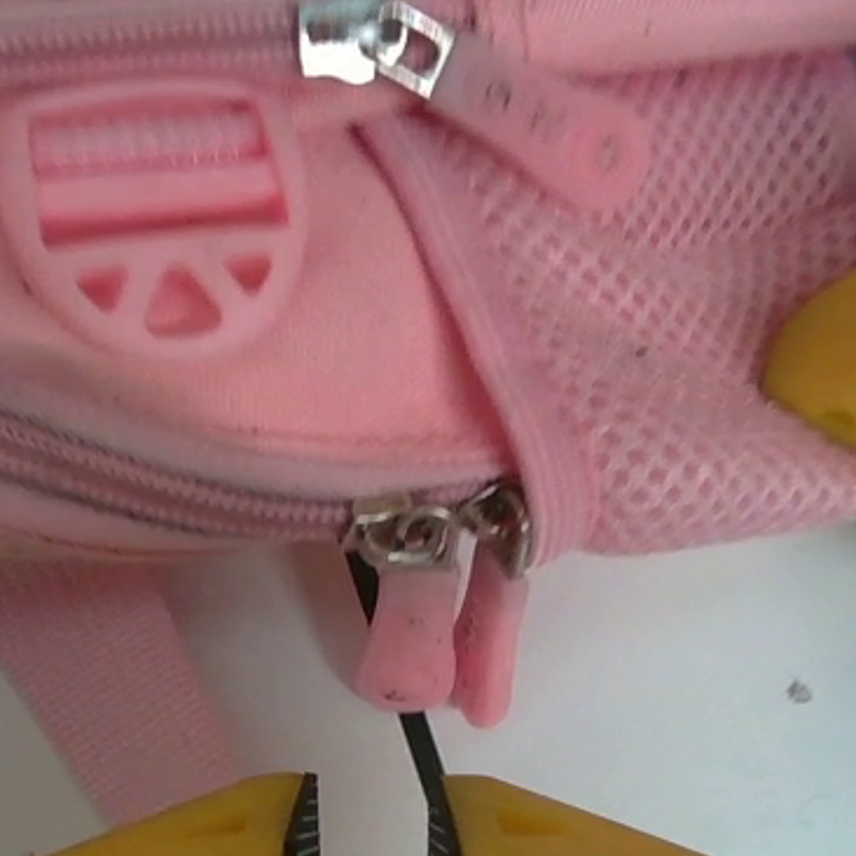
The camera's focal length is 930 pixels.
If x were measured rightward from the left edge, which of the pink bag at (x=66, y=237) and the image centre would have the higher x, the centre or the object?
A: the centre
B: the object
A
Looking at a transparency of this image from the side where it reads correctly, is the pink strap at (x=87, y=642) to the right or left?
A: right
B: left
B
